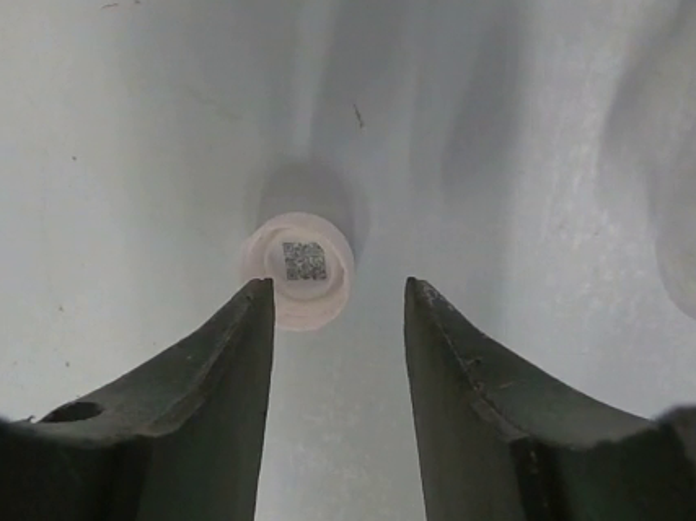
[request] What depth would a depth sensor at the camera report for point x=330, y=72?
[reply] 15.5 cm
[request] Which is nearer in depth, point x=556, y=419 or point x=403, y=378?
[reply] point x=556, y=419
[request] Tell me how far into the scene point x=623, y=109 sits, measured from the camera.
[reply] 14.5 cm
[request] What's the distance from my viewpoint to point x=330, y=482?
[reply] 20.8 cm
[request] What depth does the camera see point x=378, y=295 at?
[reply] 17.7 cm
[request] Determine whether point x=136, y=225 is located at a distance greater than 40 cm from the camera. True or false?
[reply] false
